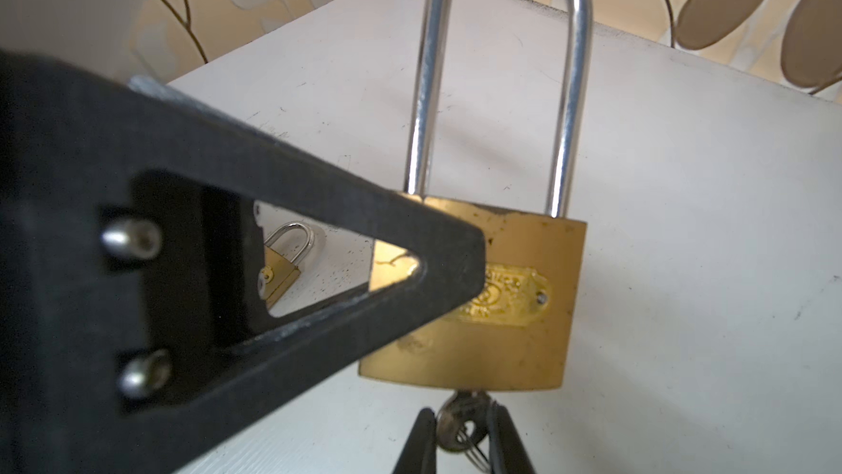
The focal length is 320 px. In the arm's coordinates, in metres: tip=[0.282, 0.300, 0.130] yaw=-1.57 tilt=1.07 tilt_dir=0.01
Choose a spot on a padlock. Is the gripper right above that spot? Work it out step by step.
Padlock: pixel (496, 344)
Going straight down, the gripper lands at: (458, 425)
Error right in the image ~ 0.010 m
Error up in the image ~ 0.015 m
Image right, in the arm's axes = (cos(yaw), sin(yaw)) = (cos(-1.57), sin(-1.57)) = (0.001, -1.000)
Image up, in the arm's axes = (-sin(yaw), cos(yaw)) = (1.000, 0.001)
Move = error right * image right + error up * image up = 0.010 * (0.001, -1.000) + 0.015 * (1.000, 0.001) = (0.015, -0.010) m
New position = tip + move = (0.282, 0.300) + (0.015, -0.010) = (0.297, 0.290) m
Distance to move = sqrt(0.015**2 + (-0.010)**2) = 0.018 m
Lined up (within 0.02 m)? 0.018 < 0.02, so yes
